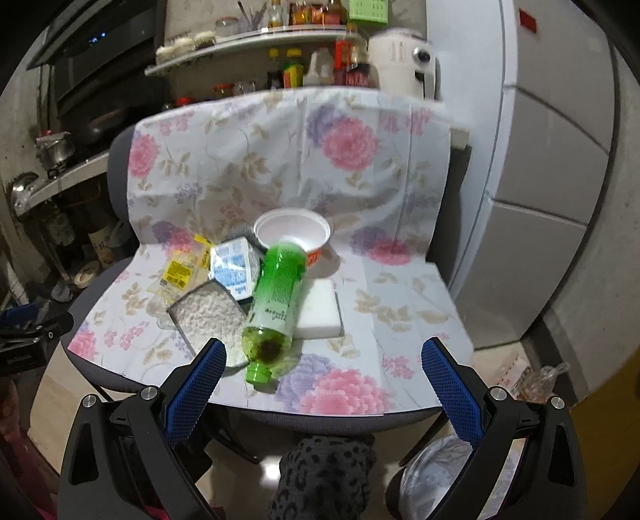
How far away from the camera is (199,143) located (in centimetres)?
42.0

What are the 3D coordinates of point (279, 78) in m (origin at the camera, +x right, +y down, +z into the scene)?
(-0.150, -0.682, 0.658)

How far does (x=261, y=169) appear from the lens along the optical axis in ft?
1.486

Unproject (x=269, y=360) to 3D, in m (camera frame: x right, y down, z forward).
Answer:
(-0.068, 0.113, 0.298)

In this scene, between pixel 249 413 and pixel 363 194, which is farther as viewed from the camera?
pixel 363 194

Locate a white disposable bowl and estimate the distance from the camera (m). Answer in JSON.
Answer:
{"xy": [294, 232], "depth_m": 0.513}

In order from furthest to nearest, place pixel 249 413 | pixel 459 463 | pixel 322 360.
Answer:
1. pixel 459 463
2. pixel 322 360
3. pixel 249 413

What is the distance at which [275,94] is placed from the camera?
40.7 cm

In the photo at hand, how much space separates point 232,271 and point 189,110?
39.6 centimetres

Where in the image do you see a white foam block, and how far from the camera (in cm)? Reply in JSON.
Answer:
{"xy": [320, 308], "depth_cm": 35.9}

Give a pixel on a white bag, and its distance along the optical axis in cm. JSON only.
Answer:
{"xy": [436, 468], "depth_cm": 39.0}

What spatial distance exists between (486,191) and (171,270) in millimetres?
678

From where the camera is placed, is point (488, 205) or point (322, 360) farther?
point (488, 205)

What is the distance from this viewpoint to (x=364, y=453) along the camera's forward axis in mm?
276

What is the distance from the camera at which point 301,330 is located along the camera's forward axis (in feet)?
1.111

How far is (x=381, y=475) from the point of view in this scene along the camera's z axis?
50.8 cm

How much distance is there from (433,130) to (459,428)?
0.507m

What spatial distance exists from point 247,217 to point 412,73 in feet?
2.040

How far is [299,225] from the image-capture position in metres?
0.508

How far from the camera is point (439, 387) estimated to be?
86 millimetres
